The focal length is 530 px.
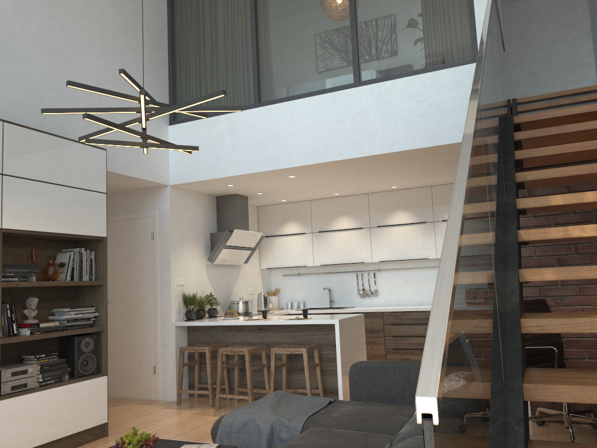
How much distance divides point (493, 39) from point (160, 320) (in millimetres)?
4535

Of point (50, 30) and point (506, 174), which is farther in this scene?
point (50, 30)

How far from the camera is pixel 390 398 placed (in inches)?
137

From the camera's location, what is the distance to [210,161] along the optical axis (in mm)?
5841

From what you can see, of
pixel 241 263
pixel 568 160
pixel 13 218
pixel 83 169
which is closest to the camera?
pixel 568 160

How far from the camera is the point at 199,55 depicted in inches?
240

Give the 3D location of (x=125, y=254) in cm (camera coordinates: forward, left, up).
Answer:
(624, 205, -36)

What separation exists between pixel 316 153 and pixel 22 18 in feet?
9.32

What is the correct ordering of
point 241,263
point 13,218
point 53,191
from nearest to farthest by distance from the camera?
point 13,218 → point 53,191 → point 241,263

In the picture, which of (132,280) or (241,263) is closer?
(132,280)

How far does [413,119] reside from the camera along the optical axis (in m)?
4.92

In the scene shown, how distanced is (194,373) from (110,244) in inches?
72.6

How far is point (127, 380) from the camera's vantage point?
6062 millimetres

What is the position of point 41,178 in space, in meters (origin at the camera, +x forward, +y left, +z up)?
(4.09, 1.98, 0.35)

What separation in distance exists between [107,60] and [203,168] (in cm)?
145

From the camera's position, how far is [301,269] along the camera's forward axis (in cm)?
790

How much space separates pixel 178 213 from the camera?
6.16 metres

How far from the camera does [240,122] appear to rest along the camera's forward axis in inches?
225

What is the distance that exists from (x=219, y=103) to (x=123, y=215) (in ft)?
5.80

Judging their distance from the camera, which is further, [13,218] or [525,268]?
[525,268]

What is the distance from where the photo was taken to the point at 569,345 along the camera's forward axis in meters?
4.23

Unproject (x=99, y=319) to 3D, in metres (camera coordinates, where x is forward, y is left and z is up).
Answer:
(4.58, 1.73, -0.83)

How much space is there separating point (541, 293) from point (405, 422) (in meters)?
2.05
